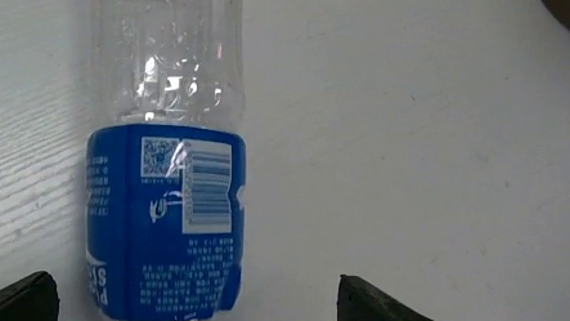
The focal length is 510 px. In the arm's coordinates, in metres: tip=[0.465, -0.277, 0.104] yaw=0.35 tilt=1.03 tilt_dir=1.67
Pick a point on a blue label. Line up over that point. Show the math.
Blue label: at (165, 226)
Where the gripper would land: (167, 284)
Gap right in the image: about -0.001 m
Gap up in the image: about 0.020 m
Image right, in the arm's axes = (cos(yaw), sin(yaw)) = (cos(0.35), sin(0.35)) = (0.939, 0.343)
Image up, in the arm's axes = (-sin(yaw), cos(yaw)) = (-0.343, 0.939)
Move = gap right * image right + gap up * image up = -0.001 * (0.939, 0.343) + 0.020 * (-0.343, 0.939) = (-0.008, 0.018) m
New position = tip + move = (0.465, -0.277) + (-0.008, 0.018) = (0.457, -0.259) m
Length of the move = sqrt((-0.008)^2 + 0.018^2) = 0.01970 m
Lined up to begin with (within 0.02 m)? 0.01970 < 0.02, so yes
